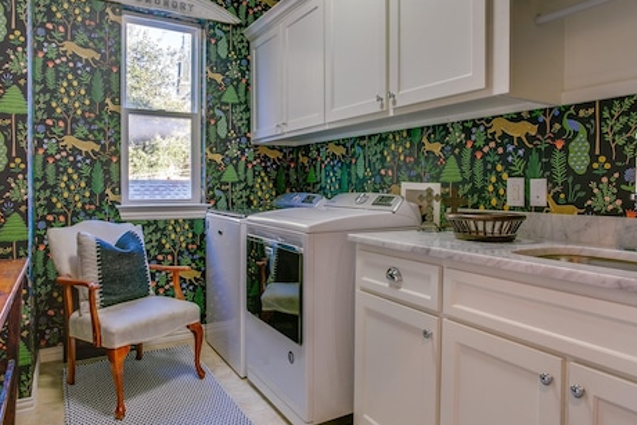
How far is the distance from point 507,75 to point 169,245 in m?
2.51

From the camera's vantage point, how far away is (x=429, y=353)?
5.13 feet

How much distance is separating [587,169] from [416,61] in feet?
2.63

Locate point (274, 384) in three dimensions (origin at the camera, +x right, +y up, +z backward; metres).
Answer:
(-0.23, -0.87, -2.29)

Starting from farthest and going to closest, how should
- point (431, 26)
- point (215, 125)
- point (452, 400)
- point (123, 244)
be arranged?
1. point (215, 125)
2. point (123, 244)
3. point (431, 26)
4. point (452, 400)

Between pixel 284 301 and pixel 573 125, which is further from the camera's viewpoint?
pixel 284 301

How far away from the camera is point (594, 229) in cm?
166

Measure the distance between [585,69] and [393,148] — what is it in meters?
1.10

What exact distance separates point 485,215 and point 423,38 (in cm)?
79

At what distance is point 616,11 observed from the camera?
157 cm

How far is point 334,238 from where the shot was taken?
6.65ft

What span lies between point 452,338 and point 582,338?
0.42m

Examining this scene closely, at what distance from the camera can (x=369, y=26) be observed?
83.9 inches

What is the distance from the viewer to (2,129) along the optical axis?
2.07 m

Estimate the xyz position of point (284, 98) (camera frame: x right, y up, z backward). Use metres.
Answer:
(-0.23, 0.77, -2.92)

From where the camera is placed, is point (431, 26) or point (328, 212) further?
point (328, 212)

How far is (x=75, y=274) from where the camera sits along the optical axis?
8.27 feet

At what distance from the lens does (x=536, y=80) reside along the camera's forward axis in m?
1.65

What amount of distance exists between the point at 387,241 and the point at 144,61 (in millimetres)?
2389

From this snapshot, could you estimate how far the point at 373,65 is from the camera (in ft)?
6.96

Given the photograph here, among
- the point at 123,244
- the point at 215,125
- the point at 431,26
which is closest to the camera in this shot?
the point at 431,26

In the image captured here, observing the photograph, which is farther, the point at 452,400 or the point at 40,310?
the point at 40,310

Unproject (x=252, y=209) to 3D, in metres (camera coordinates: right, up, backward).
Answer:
(-0.49, 0.03, -3.22)
